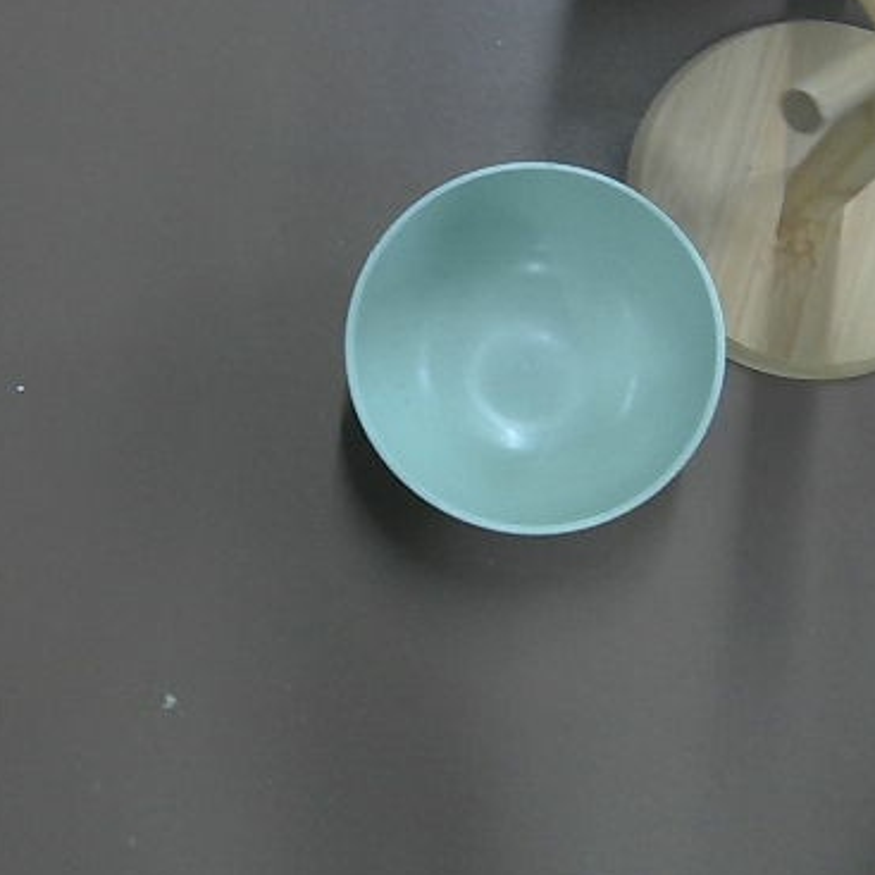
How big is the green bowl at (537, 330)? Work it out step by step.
Physical span ~ 13.4 cm
Edges: (346, 348), (723, 348)
Apparent span = 723 - 346 = 377 px
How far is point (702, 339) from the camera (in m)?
0.40
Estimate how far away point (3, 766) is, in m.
0.42
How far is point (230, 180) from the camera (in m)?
0.46
